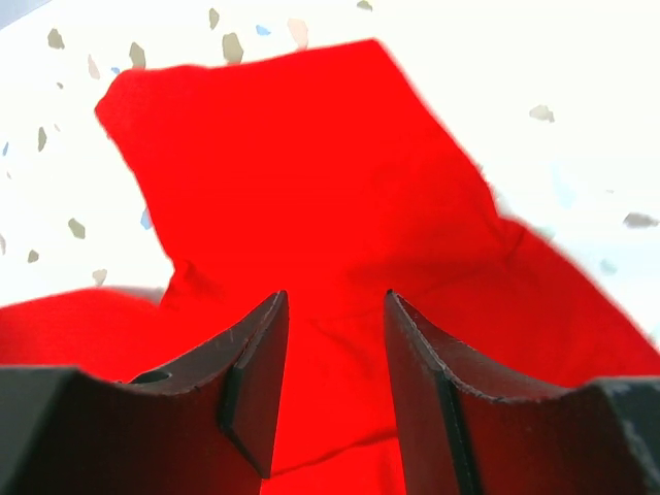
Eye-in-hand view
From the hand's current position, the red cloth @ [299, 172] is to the left.
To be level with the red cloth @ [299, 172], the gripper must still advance 3.3 in.
